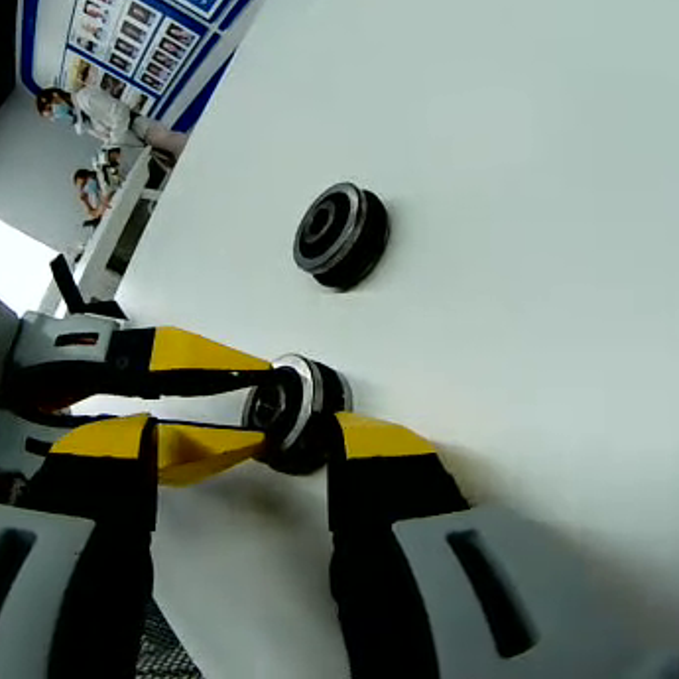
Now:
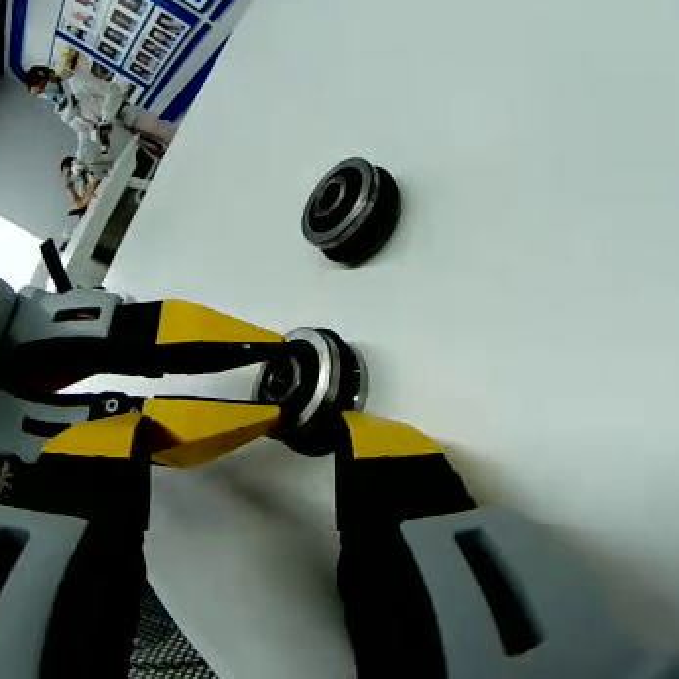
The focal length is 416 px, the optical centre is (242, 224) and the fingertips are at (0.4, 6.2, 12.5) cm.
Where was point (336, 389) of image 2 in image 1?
[320, 411]
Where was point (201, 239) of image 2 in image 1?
[202, 260]
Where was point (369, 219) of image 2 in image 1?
[357, 244]
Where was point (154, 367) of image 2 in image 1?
[150, 388]
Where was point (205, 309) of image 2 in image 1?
[196, 336]
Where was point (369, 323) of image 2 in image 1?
[356, 348]
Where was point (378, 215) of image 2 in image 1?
[367, 239]
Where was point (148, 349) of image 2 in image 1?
[142, 374]
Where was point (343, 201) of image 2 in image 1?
[332, 226]
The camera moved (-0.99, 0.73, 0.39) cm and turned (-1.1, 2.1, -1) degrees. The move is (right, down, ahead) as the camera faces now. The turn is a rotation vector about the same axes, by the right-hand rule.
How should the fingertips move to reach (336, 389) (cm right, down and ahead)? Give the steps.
In image 1: (320, 411)
Lens distortion: large, but it mostly cancels out here
Corrected for the turn = (320, 411) rotated by (1.1, -2.1, 1) degrees = (301, 402)
Shift in x = 301 − 336 = -35 px
Pixels from centre = 301 − 242 = 59 px
Depth = (focal length × move right − pixels from centre × move ahead) / shift = (416 × (-0.99) − 59 × 0.39) / (-35) = (-411.84 − 23.01) / (-35) = -434.85 / (-35) = 12.4 cm
Right of the camera ≈ 3.0 cm
Down from the camera ≈ 5.3 cm
Offset = (right, down, depth) − fingertips = (3.0, 5.3, 12.4) − (0.4, 6.2, 12.5) = (2.6, -0.9, -0.1) cm
If I closed now, would that point be between the fingertips? maybe
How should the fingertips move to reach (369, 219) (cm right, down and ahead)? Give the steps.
In image 1: (357, 244)
Lens distortion: small
Corrected for the turn = (357, 244) rotated by (1.1, -2.1, 1) degrees = (340, 238)
Shift in x = 340 − 369 = -29 px
Pixels from centre = 340 − 242 = 98 px
Depth = (focal length × move right − pixels from centre × move ahead) / shift = (416 × (-0.99) − 98 × 0.39) / (-29) = (-411.84 − 38.22) / (-29) = -450.06 / (-29) = 15.5 cm
Right of the camera ≈ 4.9 cm
Down from the camera ≈ -0.2 cm
Offset = (right, down, depth) − fingertips = (4.9, -0.2, 15.5) − (0.4, 6.2, 12.5) = (4.5, -6.4, 3.0) cm
If I closed now, would that point be between the fingertips? no
